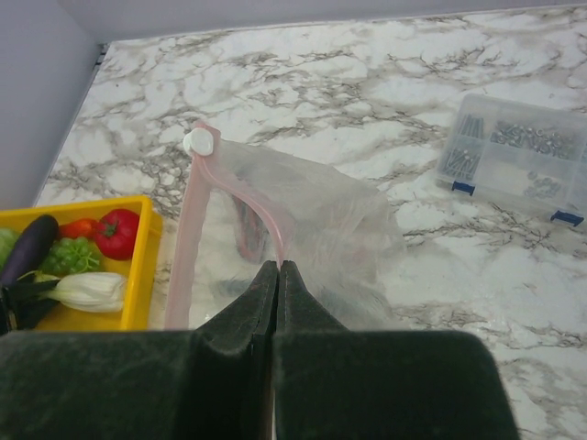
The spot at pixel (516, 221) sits 45.9 cm from the camera.
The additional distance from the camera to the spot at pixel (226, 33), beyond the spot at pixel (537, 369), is 34.0 cm.
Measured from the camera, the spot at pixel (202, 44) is 74.5 cm away.
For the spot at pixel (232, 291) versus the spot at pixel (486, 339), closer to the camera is the spot at pixel (232, 291).
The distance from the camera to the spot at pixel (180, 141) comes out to 66.2 cm.
